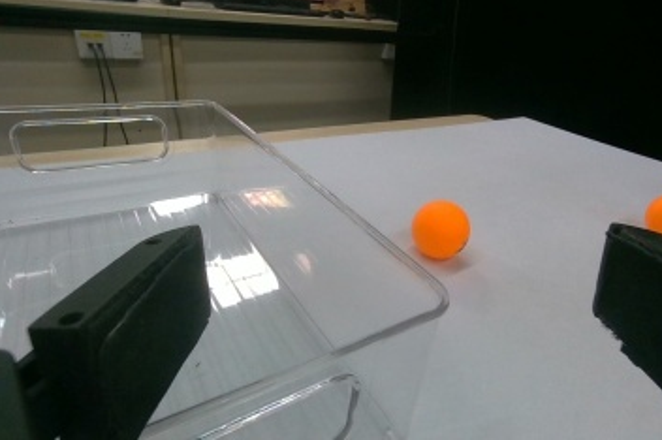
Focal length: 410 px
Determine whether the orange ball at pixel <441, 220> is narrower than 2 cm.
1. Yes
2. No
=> 2. No
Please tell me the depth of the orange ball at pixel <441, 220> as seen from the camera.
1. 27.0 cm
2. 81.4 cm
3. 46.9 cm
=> 1. 27.0 cm
